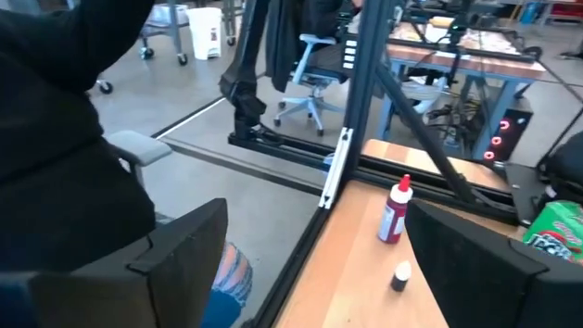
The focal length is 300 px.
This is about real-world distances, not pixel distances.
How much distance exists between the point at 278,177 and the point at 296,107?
3.122 ft

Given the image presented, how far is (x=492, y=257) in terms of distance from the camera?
0.222 feet

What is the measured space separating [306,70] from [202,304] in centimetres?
200.9

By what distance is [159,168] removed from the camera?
2.025 m

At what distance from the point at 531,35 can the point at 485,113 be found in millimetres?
3945

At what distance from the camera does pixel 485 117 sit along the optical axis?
6.633 ft

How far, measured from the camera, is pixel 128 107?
9.202 feet

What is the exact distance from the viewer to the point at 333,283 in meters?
0.406

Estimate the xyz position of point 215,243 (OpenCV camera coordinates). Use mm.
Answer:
(-24, 25, 93)

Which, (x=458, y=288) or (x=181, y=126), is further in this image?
(x=181, y=126)

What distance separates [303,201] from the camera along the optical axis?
179.7 cm

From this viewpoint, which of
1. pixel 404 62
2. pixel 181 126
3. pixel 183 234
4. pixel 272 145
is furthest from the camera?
pixel 181 126

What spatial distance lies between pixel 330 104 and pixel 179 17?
2.522 m

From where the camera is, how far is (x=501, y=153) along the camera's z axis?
204.3 centimetres

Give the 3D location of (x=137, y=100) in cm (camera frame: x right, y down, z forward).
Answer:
(-151.1, -62.4, 293.6)

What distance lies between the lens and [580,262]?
341mm

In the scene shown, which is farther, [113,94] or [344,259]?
[113,94]

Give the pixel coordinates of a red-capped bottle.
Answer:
(396,211)
